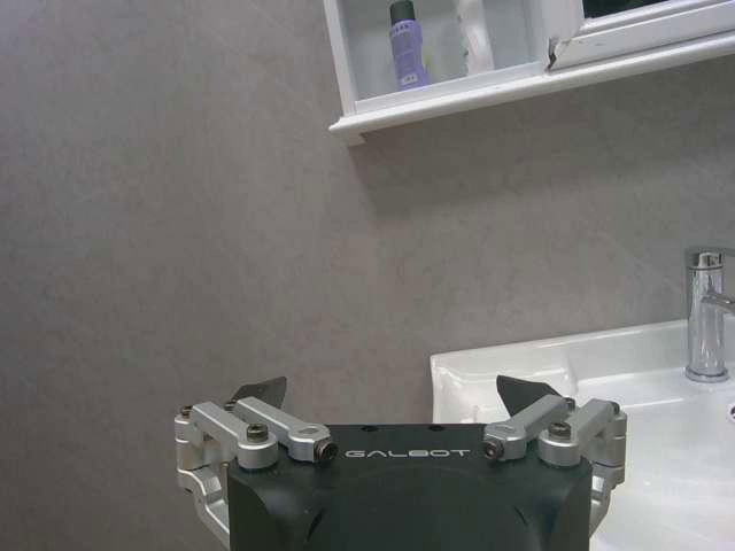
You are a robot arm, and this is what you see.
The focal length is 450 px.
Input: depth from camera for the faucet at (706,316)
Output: Its depth is about 61.4cm.
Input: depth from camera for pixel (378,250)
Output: Its depth is about 74.2cm.
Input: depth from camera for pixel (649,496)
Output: Its depth is about 57.2cm.
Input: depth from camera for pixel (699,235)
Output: Its depth is about 67.5cm.
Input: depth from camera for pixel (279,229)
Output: Its depth is about 75.9cm.
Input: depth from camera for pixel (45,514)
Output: Its depth is about 93.0cm.
